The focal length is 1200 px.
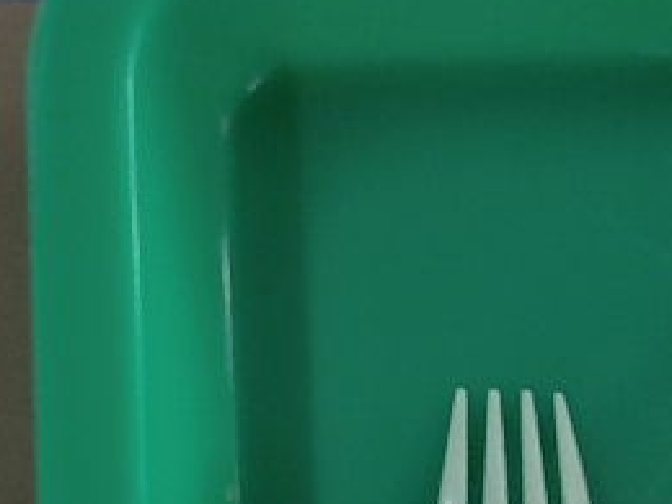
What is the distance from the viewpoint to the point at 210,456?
176 mm

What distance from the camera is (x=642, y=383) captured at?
18.6 cm

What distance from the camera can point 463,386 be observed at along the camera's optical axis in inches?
7.26

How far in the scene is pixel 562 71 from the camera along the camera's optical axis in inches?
7.60

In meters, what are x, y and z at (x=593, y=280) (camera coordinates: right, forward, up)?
(0.040, 0.188, -0.004)

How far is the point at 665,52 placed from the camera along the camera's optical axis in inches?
7.62

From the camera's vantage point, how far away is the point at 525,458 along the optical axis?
0.593ft

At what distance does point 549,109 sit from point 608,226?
21mm

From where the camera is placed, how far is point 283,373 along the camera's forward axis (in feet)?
0.603

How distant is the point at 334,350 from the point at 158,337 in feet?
0.106

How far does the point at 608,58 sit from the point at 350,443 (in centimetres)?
7.3

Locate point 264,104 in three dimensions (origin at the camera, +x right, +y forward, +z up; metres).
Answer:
(-0.011, 0.191, 0.023)

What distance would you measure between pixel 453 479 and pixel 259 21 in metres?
0.075

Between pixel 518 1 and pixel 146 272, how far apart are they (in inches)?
2.78

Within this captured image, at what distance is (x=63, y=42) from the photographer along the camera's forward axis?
0.161 m

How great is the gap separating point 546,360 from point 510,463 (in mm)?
17

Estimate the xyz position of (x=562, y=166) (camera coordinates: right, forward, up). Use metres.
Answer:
(0.036, 0.191, 0.013)

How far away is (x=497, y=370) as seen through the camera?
18.5 cm
